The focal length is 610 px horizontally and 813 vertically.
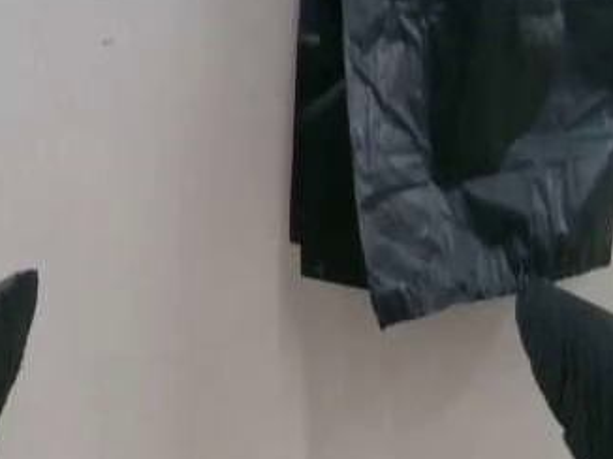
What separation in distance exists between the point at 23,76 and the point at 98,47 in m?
0.06

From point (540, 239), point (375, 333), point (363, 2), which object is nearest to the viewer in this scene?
point (363, 2)

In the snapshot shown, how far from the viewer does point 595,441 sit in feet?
0.34

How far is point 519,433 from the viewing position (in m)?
0.70

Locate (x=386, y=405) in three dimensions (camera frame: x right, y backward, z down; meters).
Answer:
(0.084, -0.652, 0.142)

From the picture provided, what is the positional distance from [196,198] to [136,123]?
7.3 centimetres

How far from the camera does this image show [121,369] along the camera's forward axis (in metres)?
0.57

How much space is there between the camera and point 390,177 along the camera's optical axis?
43.9 centimetres

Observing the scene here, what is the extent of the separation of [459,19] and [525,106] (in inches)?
3.35

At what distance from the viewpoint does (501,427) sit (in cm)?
69.6

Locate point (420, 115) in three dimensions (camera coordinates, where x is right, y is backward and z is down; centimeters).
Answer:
(8.1, -46.1, -6.0)

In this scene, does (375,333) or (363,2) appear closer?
(363,2)

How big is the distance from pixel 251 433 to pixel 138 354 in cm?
13.7

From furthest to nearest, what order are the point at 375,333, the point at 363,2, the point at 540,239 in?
the point at 375,333
the point at 540,239
the point at 363,2

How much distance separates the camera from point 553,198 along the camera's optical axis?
0.52 metres

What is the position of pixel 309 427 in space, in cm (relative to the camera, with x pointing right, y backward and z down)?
(0.3, -63.7, 15.8)

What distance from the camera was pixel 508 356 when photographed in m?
0.67

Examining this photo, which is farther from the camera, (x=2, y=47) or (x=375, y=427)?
(x=375, y=427)

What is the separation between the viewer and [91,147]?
0.51m

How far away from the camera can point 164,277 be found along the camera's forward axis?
0.55 metres

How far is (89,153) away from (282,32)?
0.595 feet

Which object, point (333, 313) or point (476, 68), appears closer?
point (476, 68)

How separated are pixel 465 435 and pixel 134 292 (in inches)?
15.12
